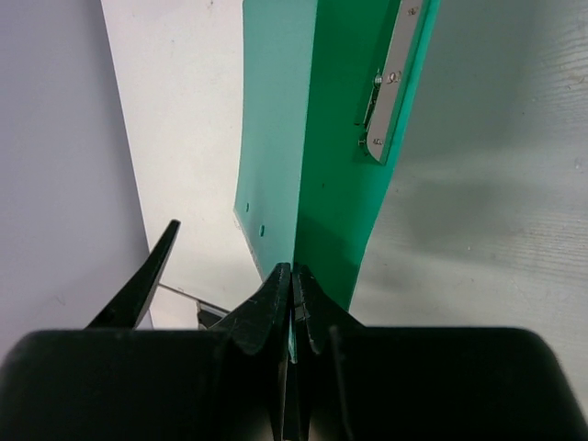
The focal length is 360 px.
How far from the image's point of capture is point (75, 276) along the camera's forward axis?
636mm

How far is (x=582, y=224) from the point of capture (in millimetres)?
238

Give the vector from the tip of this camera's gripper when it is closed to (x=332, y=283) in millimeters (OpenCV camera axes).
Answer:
(18, 8, 13)

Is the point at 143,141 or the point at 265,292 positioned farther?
the point at 143,141

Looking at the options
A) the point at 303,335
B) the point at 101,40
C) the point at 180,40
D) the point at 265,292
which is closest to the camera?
the point at 303,335

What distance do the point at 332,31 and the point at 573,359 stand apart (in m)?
0.284

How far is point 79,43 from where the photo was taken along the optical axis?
0.612m

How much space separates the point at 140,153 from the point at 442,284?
527 mm

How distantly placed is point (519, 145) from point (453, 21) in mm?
102

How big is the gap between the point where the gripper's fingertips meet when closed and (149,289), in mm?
101

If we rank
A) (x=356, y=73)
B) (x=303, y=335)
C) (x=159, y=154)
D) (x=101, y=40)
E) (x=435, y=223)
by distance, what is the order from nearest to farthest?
(x=303, y=335) → (x=356, y=73) → (x=435, y=223) → (x=159, y=154) → (x=101, y=40)

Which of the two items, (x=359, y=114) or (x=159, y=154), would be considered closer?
(x=359, y=114)

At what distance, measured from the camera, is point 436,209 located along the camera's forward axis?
0.987ft

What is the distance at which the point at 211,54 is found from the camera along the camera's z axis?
44.5cm

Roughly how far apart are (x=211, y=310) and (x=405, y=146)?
16.30 inches

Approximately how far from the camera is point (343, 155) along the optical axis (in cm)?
14.9

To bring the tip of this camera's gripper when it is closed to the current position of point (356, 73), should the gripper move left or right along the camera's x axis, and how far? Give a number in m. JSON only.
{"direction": "right", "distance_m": 0.025}

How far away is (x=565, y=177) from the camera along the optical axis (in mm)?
238

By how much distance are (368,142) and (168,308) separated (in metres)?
0.636

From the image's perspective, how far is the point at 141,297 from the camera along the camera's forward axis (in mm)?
201

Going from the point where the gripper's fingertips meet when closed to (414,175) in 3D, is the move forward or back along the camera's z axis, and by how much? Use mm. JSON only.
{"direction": "forward", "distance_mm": 158}

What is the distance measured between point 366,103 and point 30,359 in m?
0.137

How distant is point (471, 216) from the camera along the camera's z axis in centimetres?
28.3

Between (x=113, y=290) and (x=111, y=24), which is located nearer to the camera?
(x=111, y=24)

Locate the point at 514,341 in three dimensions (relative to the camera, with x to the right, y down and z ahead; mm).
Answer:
(21, 11, 33)

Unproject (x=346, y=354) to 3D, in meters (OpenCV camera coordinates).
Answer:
(0.005, 0.012, 0.032)

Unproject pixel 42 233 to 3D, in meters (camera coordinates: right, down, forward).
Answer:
(-0.411, 0.025, 0.593)
